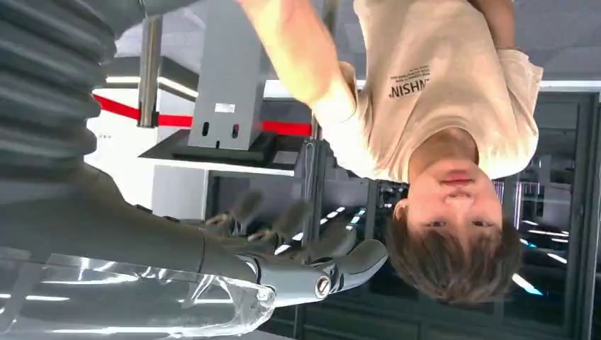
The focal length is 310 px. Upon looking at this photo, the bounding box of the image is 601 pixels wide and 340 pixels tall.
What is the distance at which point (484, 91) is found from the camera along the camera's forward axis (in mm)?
580

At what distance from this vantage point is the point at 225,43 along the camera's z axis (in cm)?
109.6

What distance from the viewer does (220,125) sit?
3.440 ft

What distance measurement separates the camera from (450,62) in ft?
1.931

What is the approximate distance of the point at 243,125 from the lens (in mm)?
1047

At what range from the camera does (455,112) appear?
57.0 cm

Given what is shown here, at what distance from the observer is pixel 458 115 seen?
56.9 centimetres

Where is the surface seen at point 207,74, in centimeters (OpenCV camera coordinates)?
(-33.2, -34.8, 108.2)

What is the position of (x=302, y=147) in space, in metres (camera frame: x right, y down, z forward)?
(0.007, -0.093, 1.164)

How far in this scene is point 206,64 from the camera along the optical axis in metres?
1.088

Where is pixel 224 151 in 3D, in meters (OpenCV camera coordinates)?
(-0.257, -0.070, 1.028)

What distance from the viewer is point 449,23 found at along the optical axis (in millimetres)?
595

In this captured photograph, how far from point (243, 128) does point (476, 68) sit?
0.707m
